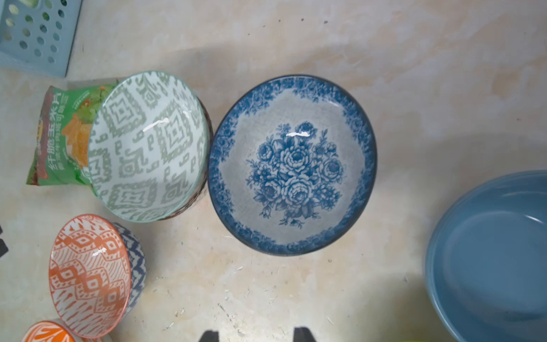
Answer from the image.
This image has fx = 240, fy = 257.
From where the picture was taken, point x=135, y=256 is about 8.5 inches away.
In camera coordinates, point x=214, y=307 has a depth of 9.3 inches.
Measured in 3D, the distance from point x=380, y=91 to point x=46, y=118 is 14.7 inches.
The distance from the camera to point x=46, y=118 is 10.8 inches.
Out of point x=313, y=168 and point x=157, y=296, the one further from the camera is point x=157, y=296.
